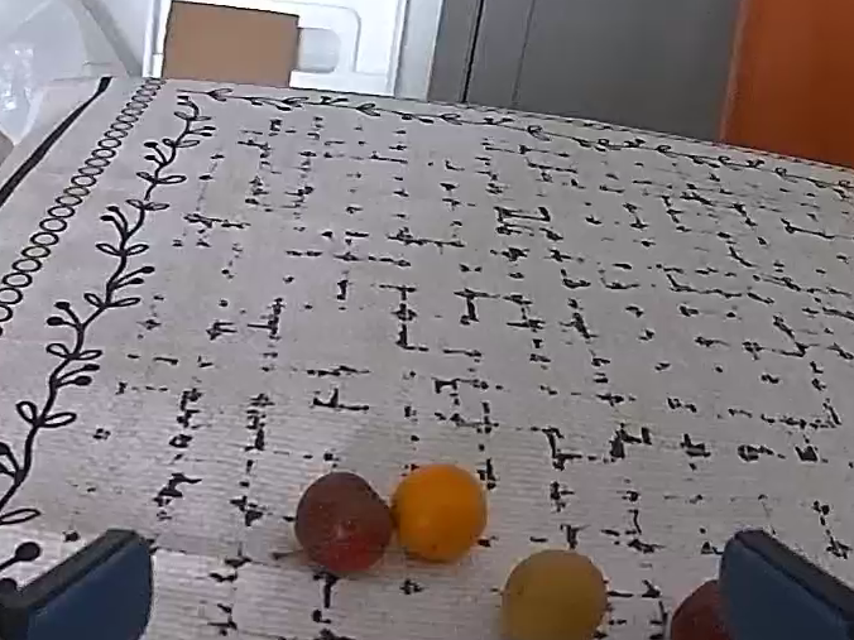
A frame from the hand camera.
### Estimate the dark red fruit near (340, 520)'s real width, not how big it looks in the image. Give it in mm.
25

### What's the grasp width for the small orange fruit near (439, 503) in mm?
24

### need distance the dark red fruit near (340, 520) to the yellow-brown round fruit near (551, 606)
Give it in mm.
55

